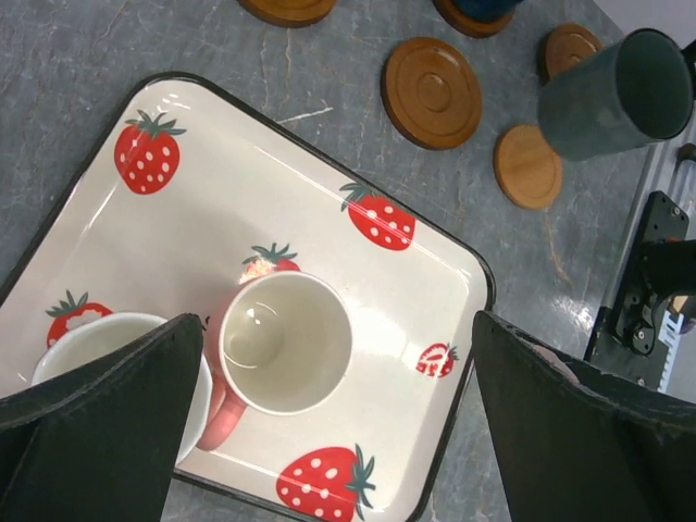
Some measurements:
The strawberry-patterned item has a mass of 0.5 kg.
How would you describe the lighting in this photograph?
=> The scene is evenly lit, with some bright reflections on the glossy surfaces.
Work out which of point (673, 300) and point (162, 297) is closer to the camera. Answer in a sentence.
=> Of point (673, 300) and point (162, 297), the shallower in depth is point (162, 297).
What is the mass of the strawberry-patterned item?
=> The strawberry-patterned item has a mass of 0.5 kg.
Now find how far the pink cup seen at (290, 343) is from point (350, 393). Give it in mm. Answer in a sentence.
=> Taking depth into account, point (350, 393) and the pink cup seen at (290, 343) are 78 mm apart.
Could you estimate how far the pink cup seen at (290, 343) is from the camera, in mm? Answer in a sentence.
=> Along the camera's viewing axis, the pink cup seen at (290, 343) is 349 mm out.
For this image, is point (350, 393) less than 240 mm away from the camera? (Y/N)
=> N
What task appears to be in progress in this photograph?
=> Arranging cups
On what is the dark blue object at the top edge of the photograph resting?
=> The dark blue object is resting on a round brown coaster.
